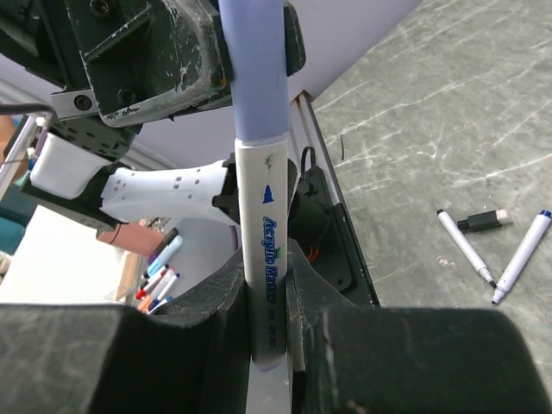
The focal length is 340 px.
depth gap pixel (27, 269) vs pixel (391, 383) (centimetres) = 197
pixel (17, 254) observed depth (centimetres) = 201
pixel (263, 377) to pixel (266, 133) depth separation (centimetres) = 33
sensor-to-pixel (177, 141) distance (centimetres) = 65
sensor-to-pixel (234, 386) distance (centimetres) = 8
pixel (266, 133) to pixel (234, 386) dist (centimetres) = 6
